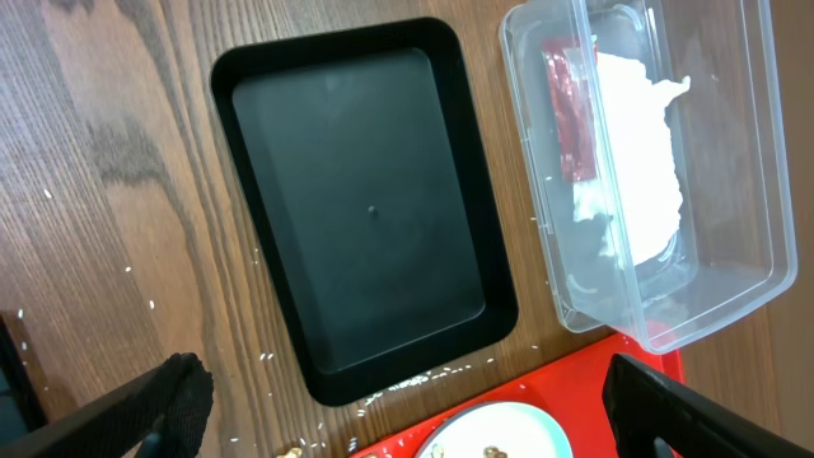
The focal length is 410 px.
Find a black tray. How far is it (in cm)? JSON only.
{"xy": [346, 110], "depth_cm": 34.1}
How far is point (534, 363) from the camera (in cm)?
41.8
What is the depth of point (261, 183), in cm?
32.6
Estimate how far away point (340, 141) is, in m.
0.342
